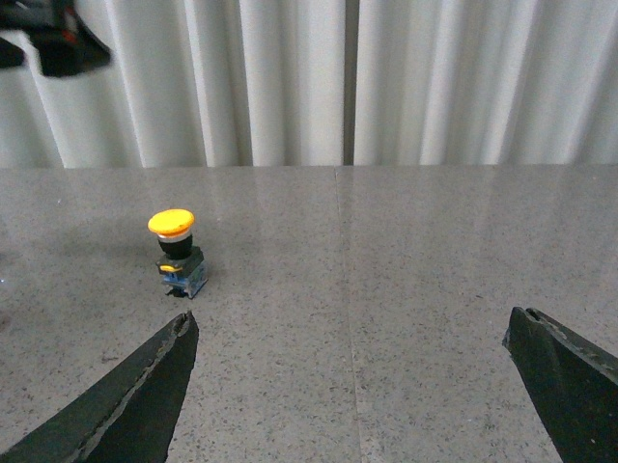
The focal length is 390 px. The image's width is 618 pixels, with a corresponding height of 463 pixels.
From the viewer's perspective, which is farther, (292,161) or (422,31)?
(292,161)

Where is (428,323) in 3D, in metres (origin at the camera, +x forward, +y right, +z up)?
(0.326, 0.101, -0.074)

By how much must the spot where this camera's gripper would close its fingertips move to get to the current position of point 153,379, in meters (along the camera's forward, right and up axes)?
(-0.024, -0.039, -0.006)

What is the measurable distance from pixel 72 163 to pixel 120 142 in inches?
3.52

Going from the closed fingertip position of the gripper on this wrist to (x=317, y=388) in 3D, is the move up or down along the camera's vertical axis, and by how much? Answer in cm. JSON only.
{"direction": "down", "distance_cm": 8.6}

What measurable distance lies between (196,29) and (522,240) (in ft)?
1.768

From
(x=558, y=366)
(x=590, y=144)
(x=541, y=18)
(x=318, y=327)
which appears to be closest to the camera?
(x=558, y=366)

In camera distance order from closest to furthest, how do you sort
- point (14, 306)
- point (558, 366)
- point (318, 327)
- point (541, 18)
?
point (558, 366)
point (318, 327)
point (14, 306)
point (541, 18)

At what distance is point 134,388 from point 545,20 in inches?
28.84

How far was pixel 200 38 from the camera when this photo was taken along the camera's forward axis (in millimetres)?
581

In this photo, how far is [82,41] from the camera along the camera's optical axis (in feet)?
0.922

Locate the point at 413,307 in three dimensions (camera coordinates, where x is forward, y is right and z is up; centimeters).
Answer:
(34.3, 9.3, -6.4)

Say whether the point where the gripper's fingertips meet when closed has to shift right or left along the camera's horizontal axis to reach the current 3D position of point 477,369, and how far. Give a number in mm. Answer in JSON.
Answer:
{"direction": "right", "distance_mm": 116}

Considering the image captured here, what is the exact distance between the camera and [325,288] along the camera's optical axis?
0.368 m

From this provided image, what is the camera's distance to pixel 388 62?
0.608 m

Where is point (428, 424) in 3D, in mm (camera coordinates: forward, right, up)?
(247, 77, -122)

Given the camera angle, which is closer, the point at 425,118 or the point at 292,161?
the point at 425,118

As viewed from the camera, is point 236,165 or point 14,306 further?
point 236,165

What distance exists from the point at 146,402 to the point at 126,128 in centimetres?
71.6

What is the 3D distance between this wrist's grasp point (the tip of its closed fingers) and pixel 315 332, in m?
0.226

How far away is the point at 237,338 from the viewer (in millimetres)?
316

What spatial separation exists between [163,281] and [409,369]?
0.224m

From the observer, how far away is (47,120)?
2.212 ft

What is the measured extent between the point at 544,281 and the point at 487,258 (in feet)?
0.186

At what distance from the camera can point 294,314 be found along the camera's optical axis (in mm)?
338

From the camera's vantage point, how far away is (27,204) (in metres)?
0.550

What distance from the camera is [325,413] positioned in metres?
0.255
